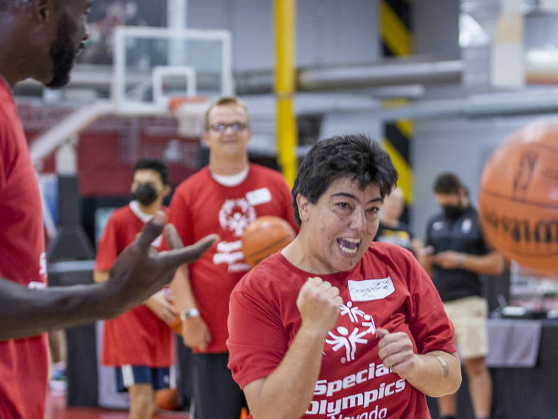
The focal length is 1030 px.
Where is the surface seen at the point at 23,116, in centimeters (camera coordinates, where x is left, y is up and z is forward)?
(450, 164, 1792)

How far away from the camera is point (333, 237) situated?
2.26 m

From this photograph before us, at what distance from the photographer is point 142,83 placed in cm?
1537

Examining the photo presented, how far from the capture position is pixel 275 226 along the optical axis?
13.4ft

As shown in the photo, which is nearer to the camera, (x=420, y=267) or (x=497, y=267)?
(x=420, y=267)

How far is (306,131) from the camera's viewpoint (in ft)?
68.0

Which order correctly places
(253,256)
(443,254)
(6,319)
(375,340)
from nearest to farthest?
(6,319) → (375,340) → (253,256) → (443,254)

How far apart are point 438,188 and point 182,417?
2611mm

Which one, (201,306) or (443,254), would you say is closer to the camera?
(201,306)

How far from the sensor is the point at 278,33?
14236mm

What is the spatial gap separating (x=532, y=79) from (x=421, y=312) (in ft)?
17.6

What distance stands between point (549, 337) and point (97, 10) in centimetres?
1217

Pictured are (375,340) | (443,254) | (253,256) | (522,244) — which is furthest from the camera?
(443,254)

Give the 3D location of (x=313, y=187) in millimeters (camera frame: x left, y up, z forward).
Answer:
(-76, 49, 2294)

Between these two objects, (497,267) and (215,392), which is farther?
(497,267)

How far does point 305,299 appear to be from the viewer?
6.64ft

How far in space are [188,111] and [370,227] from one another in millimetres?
11638

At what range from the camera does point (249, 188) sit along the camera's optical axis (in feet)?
14.3

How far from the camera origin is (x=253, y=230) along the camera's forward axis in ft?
13.5

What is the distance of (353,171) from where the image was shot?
226cm

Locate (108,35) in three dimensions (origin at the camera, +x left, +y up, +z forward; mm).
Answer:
(2861, 2919, 17091)

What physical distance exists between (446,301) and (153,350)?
232 centimetres

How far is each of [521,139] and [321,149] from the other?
3613 millimetres
